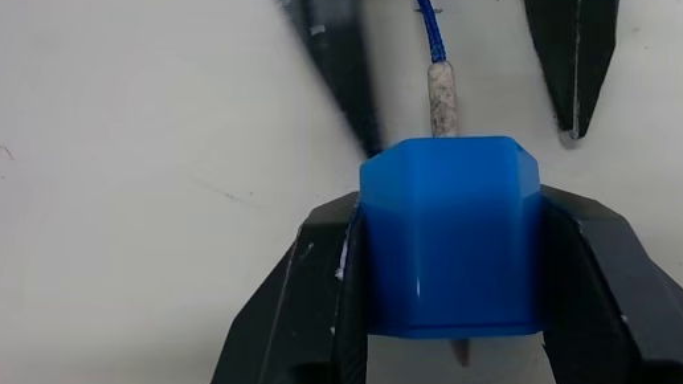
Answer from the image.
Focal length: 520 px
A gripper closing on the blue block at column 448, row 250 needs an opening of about 3 centimeters.
